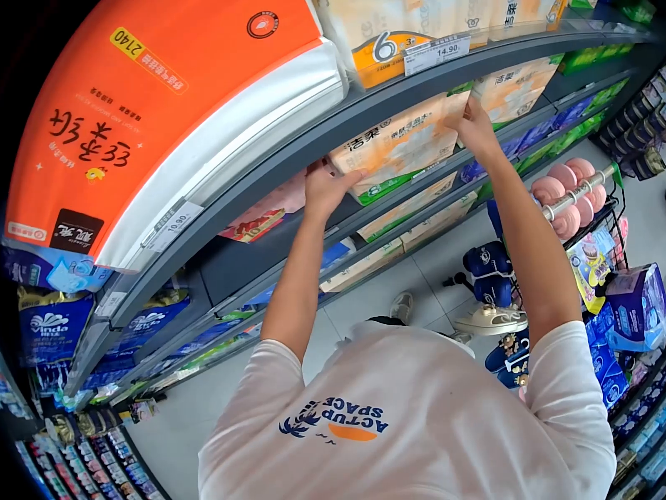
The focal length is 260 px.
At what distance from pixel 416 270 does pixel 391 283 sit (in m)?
0.171

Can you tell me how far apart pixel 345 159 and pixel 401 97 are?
0.147 meters

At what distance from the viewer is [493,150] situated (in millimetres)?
297

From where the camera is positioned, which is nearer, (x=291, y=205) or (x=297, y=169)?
(x=297, y=169)

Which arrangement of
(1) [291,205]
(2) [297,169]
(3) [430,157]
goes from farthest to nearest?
(1) [291,205], (3) [430,157], (2) [297,169]

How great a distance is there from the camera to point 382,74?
22.5cm

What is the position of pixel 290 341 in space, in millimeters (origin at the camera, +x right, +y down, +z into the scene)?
(-67, 138, 367)

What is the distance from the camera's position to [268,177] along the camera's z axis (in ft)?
0.878

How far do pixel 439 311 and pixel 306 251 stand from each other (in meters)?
1.194

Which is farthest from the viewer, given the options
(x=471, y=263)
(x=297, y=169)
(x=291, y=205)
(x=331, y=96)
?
(x=471, y=263)

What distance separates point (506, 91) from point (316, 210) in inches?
17.40

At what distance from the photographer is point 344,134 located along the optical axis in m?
0.263

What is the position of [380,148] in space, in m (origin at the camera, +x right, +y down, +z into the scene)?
(0.075, -0.165, 0.387)

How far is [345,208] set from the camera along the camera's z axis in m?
0.696

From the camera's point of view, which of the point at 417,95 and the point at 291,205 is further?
the point at 291,205

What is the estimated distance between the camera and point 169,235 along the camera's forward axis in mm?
278

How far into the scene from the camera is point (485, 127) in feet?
1.003

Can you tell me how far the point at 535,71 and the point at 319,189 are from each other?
1.685 ft

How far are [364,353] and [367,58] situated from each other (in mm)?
394

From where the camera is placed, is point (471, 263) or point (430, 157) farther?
point (471, 263)

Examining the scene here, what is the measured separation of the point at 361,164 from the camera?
0.406 m

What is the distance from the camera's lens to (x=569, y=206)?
0.431m

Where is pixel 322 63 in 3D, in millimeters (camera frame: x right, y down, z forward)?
(-14, -171, 190)
